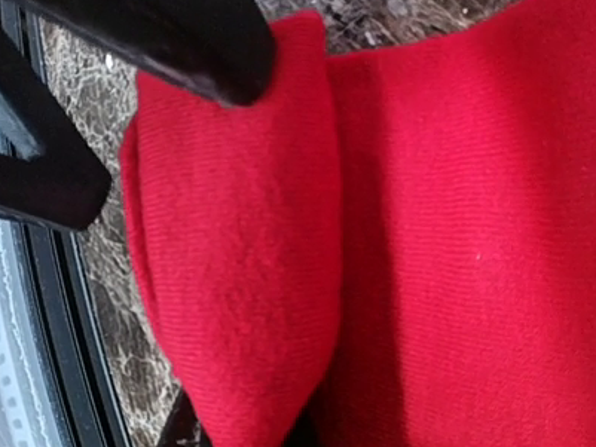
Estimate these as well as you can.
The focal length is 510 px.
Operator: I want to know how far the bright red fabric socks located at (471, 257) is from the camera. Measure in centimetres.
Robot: The depth is 6.4 centimetres.
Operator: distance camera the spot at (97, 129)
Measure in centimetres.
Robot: I'd estimate 13.9 centimetres.
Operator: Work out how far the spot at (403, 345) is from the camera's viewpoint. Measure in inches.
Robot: That's 2.8 inches.
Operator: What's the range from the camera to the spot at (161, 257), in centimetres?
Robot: Its depth is about 7.1 centimetres.
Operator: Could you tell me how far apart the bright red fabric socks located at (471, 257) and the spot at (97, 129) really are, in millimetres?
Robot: Estimated: 115 millimetres.
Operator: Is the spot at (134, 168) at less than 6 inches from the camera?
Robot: yes
